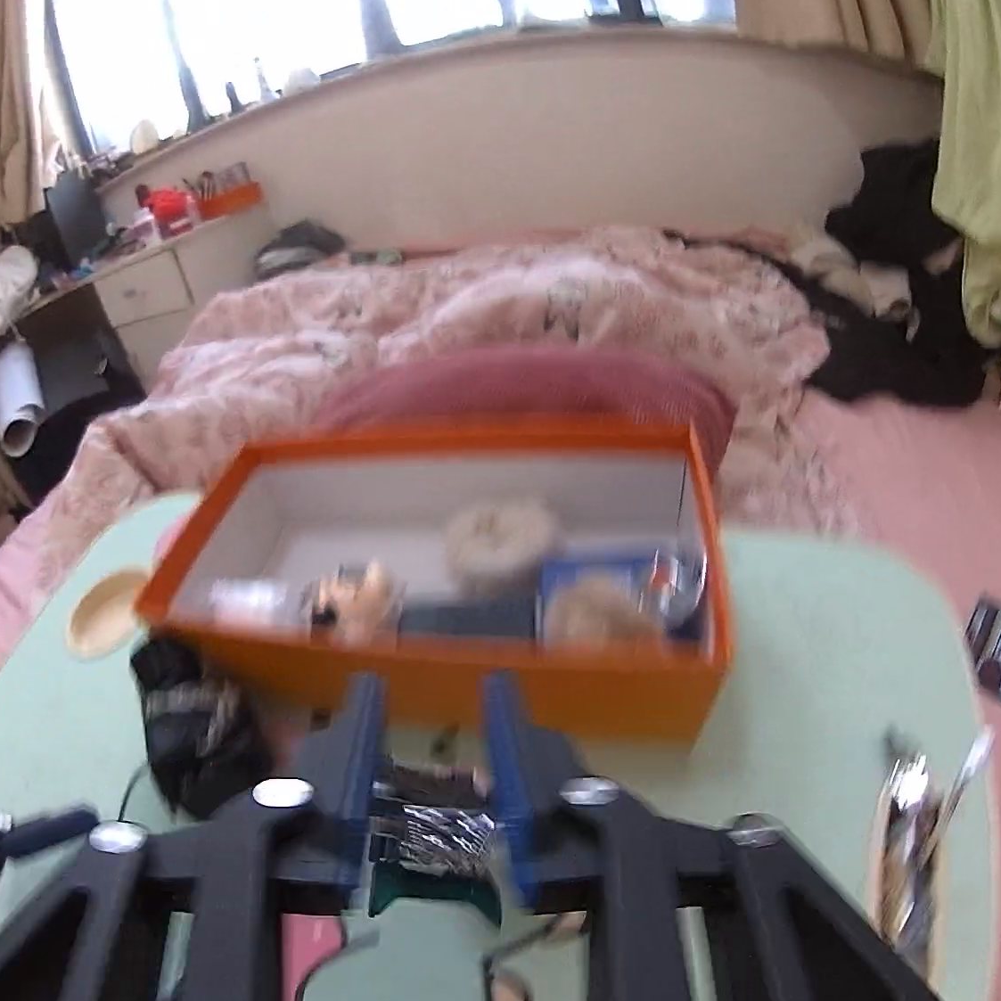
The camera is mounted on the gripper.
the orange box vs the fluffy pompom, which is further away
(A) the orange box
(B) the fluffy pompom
B
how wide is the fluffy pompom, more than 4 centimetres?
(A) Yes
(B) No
A
